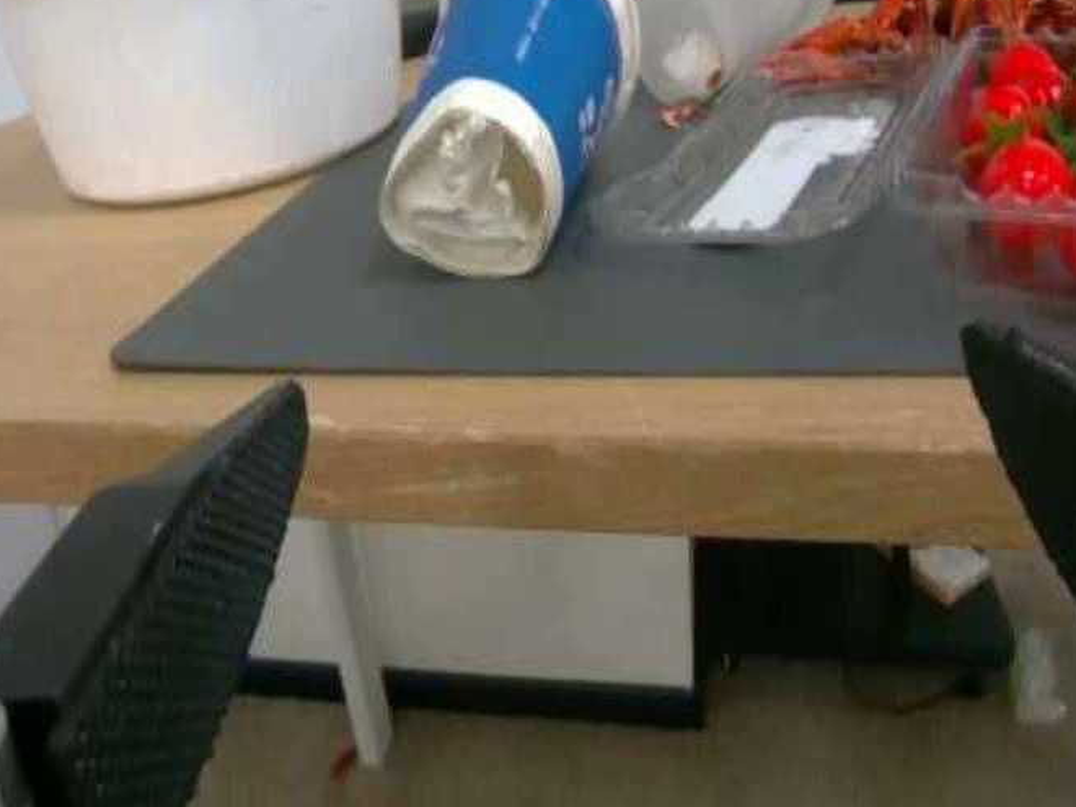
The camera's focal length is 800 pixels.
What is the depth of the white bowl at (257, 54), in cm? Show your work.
Actual span ≈ 18.7 cm
Opposite edges: (24, 88), (398, 34)
Span in pixels = √((398 - 24)² + (88 - 34)²) = 378 px
Distance from the camera = focal length × actual span / span in pixels = 800 × 18.7 / 378 = 39.6 cm
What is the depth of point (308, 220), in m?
0.355
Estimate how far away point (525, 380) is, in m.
0.228
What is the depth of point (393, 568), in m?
1.146
